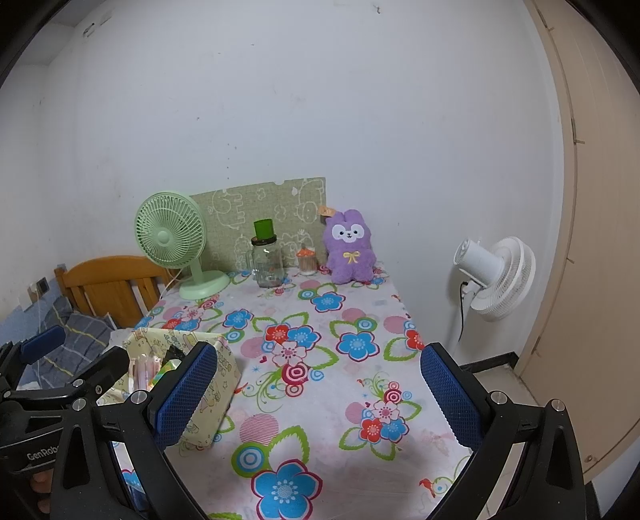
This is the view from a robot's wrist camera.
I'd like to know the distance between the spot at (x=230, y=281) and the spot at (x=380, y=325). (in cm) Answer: Roughly 48.7 cm.
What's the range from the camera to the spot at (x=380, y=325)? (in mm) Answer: 492 mm or so.
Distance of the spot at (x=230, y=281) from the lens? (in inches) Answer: The spot at (x=230, y=281) sits about 29.5 in away.
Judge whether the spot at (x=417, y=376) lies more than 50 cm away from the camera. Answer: no
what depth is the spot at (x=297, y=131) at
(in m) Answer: Maybe 0.640 m.
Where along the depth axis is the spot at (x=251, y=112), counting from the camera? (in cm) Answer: It's about 60.9 cm away.
